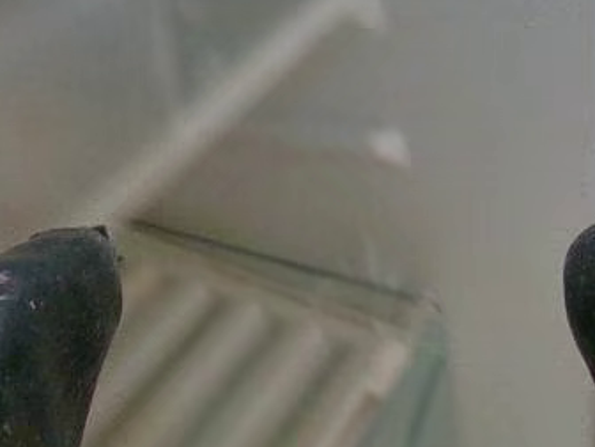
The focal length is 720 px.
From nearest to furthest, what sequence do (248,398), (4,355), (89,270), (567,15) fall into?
1. (4,355)
2. (89,270)
3. (567,15)
4. (248,398)

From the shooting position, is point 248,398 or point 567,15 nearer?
point 567,15

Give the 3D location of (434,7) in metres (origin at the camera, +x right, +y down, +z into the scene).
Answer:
(0.050, -0.078, 0.258)

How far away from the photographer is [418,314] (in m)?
0.369

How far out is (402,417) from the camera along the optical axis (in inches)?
13.92

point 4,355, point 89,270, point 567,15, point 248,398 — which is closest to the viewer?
point 4,355

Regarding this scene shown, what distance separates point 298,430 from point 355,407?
0.028 metres

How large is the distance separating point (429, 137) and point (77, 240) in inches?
8.79

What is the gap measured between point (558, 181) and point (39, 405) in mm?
248

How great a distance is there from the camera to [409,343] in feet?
1.163

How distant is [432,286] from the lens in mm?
355

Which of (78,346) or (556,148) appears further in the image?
(556,148)

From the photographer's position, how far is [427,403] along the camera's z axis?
38.5 cm

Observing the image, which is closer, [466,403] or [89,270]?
[89,270]

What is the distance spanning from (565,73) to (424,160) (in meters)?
0.073

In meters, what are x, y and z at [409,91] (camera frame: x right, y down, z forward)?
(0.045, -0.053, 0.286)

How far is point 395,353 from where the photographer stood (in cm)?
34.7

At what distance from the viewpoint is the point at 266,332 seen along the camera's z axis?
1.216ft

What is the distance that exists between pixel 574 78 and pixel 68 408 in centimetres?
22.2

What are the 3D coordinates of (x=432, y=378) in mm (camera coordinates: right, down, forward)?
(72, 83, 380)

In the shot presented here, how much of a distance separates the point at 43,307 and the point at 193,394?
0.282 m

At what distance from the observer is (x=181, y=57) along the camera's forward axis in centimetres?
32.6

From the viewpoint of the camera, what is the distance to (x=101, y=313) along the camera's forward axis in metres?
0.095
